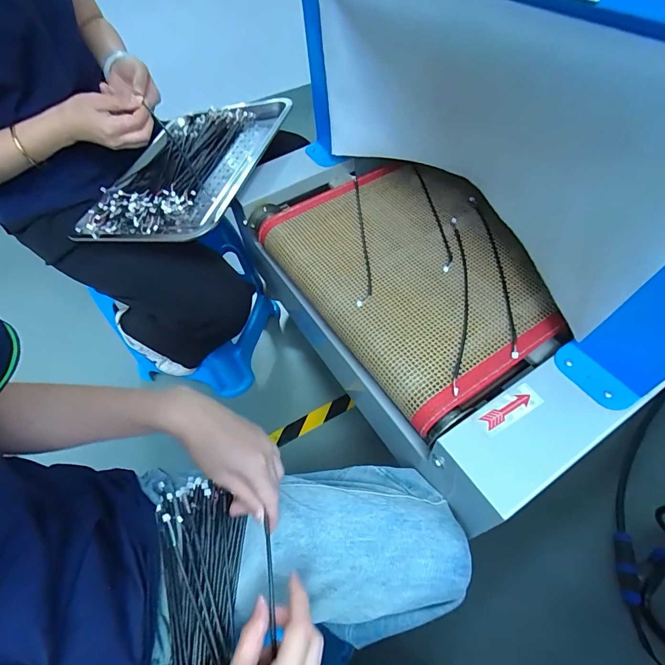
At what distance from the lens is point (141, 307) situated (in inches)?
26.53

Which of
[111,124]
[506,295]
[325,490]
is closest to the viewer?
[325,490]

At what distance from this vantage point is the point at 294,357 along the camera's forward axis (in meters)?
1.166

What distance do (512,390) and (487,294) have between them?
13.9 centimetres

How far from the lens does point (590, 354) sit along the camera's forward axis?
15.38 inches

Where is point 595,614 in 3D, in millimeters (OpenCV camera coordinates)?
(558, 598, 798)

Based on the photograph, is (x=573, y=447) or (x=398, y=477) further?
(x=398, y=477)

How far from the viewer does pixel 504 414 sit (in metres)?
0.369

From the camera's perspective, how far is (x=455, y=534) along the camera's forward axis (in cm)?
38.5

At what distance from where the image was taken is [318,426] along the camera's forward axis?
1.015m

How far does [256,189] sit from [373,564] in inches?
21.50

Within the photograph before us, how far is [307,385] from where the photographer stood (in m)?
1.151

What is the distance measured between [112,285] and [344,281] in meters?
0.452

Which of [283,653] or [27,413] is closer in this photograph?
[283,653]

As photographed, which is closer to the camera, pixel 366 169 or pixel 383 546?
pixel 383 546

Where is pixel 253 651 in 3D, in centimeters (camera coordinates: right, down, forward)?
(-5.5, 22.3, 26.3)

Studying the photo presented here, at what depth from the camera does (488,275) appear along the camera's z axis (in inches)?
19.33

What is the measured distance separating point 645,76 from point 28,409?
0.550 meters

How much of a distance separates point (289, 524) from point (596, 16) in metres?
0.482

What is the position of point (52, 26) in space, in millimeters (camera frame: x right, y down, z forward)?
(-442, -483, 592)

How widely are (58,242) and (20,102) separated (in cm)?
21.4

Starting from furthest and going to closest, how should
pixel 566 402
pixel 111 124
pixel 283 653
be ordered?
pixel 111 124 → pixel 566 402 → pixel 283 653

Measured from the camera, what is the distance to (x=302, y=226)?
57.4cm
